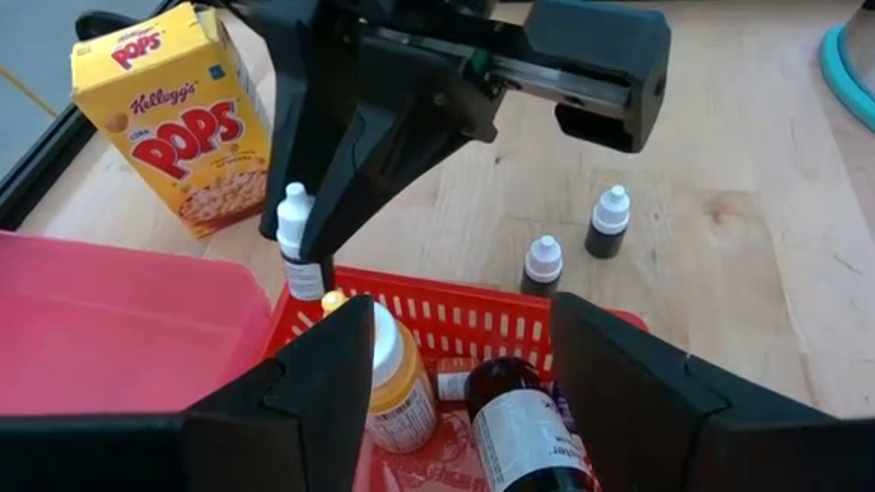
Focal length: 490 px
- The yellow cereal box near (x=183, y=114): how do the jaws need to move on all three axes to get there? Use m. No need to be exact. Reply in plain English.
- To get to the yellow cereal box: 0.13 m to the left, 0.02 m up and 0.16 m forward.
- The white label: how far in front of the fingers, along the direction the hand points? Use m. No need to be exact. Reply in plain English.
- Approximately 0.04 m.
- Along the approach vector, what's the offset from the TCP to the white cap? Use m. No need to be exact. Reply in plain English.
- About 0.04 m.
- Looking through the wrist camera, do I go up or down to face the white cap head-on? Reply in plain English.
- Head down to aim at the white cap.
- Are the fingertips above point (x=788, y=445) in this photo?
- Yes.
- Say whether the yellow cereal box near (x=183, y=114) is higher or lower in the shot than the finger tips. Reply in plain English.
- In the shot, the yellow cereal box near (x=183, y=114) appears higher than the finger tips.
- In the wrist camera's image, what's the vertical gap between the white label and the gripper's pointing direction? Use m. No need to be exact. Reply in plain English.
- 0.07 m down.
